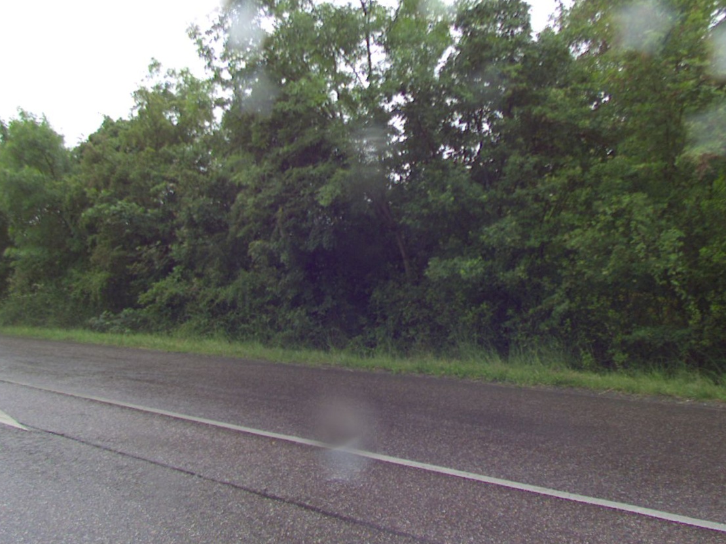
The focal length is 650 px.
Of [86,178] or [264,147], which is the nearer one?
[264,147]

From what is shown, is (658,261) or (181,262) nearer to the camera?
(658,261)

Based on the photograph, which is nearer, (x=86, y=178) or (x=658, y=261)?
(x=658, y=261)

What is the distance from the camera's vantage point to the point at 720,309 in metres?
9.68

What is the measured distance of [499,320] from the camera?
1204cm

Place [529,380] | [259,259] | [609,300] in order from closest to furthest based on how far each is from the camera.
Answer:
[529,380], [609,300], [259,259]

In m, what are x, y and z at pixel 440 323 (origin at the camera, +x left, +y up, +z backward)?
(-1.34, -0.87, -11.52)

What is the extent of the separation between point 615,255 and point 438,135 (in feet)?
11.0

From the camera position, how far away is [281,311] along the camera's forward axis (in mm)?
14303

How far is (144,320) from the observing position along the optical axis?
58.7 ft

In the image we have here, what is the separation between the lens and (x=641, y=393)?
843 centimetres

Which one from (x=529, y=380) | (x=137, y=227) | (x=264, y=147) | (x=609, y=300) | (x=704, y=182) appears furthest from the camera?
(x=137, y=227)

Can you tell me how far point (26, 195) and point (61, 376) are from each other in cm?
1190

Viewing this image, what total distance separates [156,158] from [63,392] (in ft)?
39.1

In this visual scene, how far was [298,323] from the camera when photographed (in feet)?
42.7

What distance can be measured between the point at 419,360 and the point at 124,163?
12.3m

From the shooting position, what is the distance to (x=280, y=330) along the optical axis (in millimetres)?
15315

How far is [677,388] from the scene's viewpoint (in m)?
8.29

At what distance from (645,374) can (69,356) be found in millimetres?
10960

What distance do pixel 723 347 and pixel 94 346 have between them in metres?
13.1

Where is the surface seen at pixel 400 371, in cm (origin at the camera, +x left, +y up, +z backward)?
(-60, -156, -1054)

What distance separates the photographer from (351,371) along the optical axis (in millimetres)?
10910

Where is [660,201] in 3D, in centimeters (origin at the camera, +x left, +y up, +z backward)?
(-437, 101, -1000)
